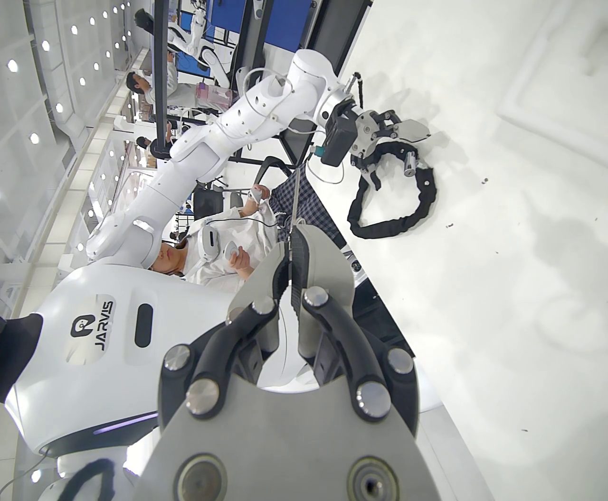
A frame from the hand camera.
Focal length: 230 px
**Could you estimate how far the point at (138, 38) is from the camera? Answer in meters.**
5.14

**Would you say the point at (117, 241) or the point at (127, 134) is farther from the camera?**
point at (127, 134)

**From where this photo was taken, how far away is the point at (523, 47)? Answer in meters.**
0.26

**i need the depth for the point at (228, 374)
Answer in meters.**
0.06

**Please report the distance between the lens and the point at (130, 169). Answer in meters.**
4.85

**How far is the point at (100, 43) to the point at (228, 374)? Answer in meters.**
7.45

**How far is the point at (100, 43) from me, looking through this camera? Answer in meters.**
4.42

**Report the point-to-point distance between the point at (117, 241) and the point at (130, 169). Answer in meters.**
5.74

